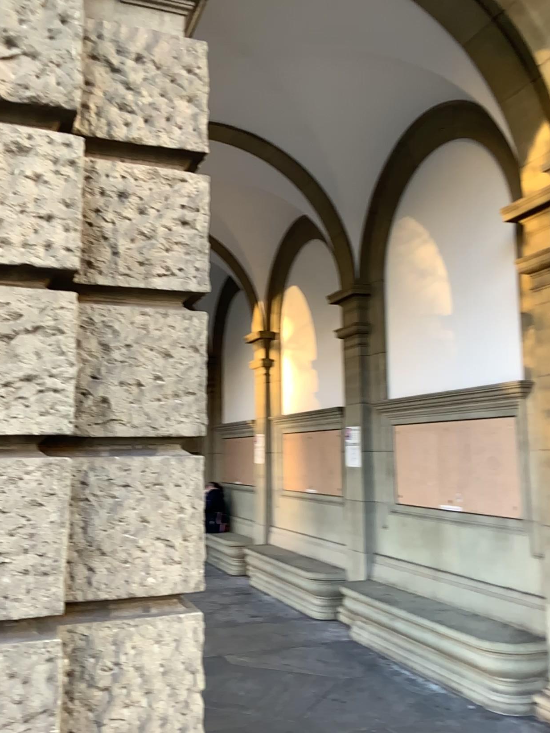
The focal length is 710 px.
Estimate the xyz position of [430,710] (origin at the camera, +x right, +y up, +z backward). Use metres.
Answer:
(1.01, -2.24, -4.68)

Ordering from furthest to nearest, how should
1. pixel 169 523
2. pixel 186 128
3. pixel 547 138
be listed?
pixel 547 138, pixel 186 128, pixel 169 523

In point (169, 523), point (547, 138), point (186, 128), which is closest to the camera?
point (169, 523)

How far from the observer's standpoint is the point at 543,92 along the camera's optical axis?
4365 millimetres

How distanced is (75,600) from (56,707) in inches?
12.4

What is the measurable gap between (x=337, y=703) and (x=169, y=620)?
2961 millimetres

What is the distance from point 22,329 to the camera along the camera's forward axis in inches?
82.3

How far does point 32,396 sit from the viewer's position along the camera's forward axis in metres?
2.09

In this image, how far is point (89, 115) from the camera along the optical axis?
7.67ft

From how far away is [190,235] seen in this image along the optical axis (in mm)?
2472

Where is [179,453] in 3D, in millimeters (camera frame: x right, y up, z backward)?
(-320, -291, -2378)

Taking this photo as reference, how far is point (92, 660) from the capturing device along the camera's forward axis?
7.17 feet

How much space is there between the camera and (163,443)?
2.37 meters

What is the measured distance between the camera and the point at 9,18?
2.17 metres

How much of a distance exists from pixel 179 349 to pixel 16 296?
57cm

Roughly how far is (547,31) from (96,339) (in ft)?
11.4

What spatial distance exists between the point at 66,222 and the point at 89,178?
196mm

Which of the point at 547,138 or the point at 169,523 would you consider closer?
the point at 169,523

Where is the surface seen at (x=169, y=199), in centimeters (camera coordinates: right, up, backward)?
(-37, 59, -246)

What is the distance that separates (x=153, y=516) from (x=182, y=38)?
173cm

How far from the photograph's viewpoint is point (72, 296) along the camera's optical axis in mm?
2281
